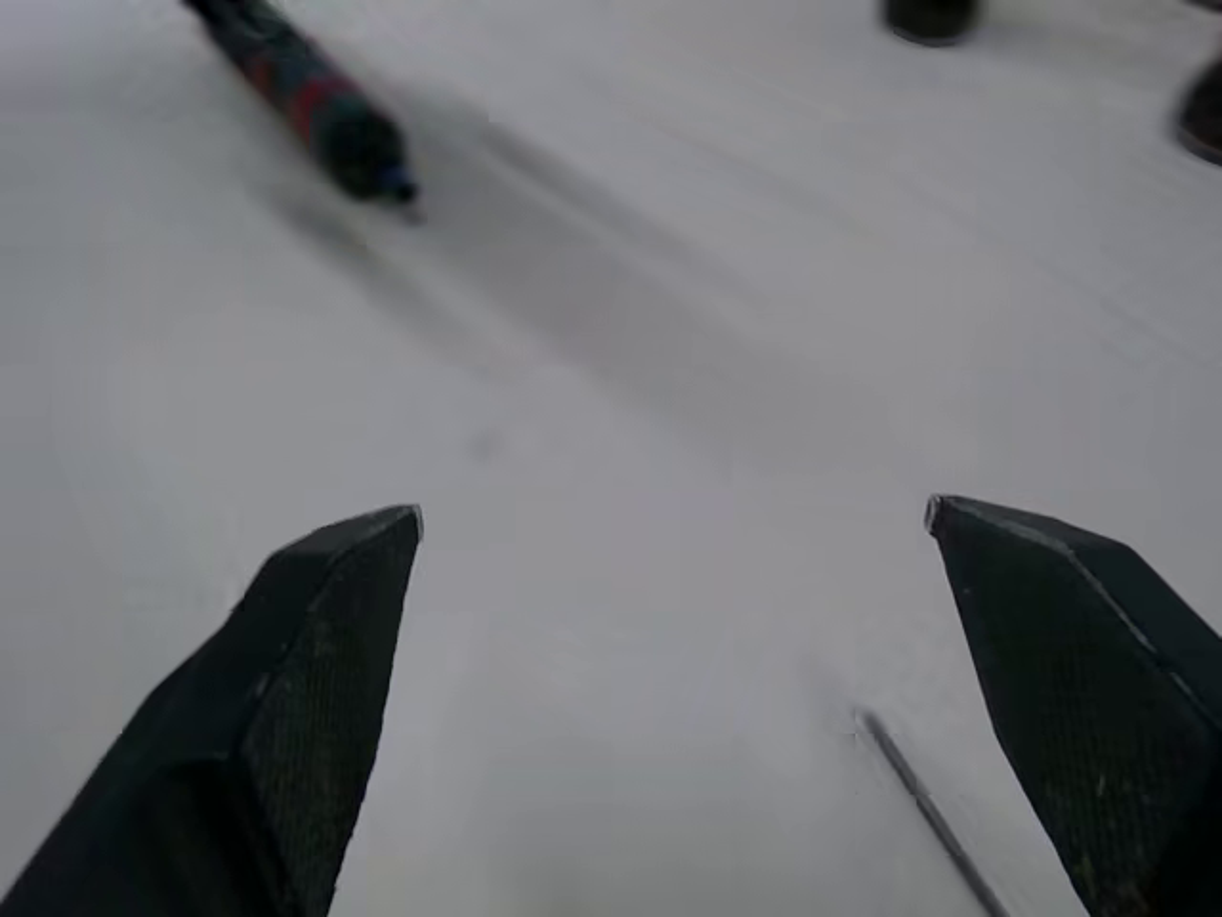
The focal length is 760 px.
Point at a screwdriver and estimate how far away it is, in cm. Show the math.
Location: (316, 106)
Opposite edges: (281, 116), (335, 67)
Size in pixels = √((335 − 281)² + (116 − 67)²) = 73 px
True size ≈ 2.8 cm
Distance from the camera = focal length × true size / size in pixels = 760 × 2.8 / 73 = 29.2 cm
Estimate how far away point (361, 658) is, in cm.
8.0
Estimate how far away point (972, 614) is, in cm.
9.1
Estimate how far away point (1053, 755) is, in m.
0.07
